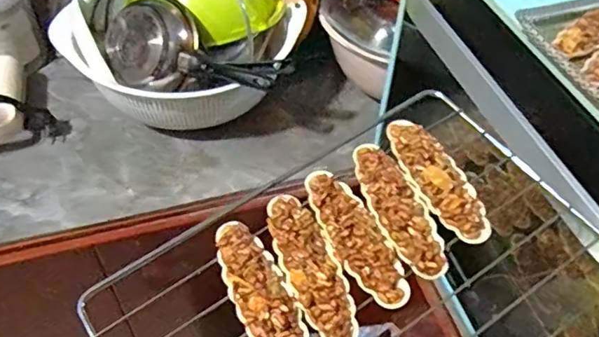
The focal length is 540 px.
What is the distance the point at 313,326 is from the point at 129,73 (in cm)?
64.1

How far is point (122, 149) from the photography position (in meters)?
0.957

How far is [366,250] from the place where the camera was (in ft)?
1.081

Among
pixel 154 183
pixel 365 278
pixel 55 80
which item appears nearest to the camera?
pixel 365 278

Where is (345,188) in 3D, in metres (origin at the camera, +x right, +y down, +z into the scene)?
(0.031, 0.014, 0.362)

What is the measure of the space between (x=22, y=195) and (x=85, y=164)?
114 millimetres

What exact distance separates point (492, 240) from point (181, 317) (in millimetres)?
801

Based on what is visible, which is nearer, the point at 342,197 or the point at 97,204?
the point at 342,197

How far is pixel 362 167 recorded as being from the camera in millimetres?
366

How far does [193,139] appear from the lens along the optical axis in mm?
964

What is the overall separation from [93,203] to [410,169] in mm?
654

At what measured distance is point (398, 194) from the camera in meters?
0.351

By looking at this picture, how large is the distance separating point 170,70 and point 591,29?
1.873 feet

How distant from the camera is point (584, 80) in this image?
16.33 inches

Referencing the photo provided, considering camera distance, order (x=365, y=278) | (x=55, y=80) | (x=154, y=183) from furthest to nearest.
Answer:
1. (x=55, y=80)
2. (x=154, y=183)
3. (x=365, y=278)

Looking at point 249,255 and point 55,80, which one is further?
point 55,80

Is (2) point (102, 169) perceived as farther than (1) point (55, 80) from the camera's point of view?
No

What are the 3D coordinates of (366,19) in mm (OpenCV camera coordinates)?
(115, -256, 943)

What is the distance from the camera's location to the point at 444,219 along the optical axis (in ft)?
1.144

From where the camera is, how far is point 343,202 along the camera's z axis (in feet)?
1.153

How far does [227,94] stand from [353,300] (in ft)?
1.921

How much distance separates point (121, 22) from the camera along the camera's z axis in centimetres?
82.0

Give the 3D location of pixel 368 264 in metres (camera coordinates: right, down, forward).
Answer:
(0.042, 0.058, 0.327)
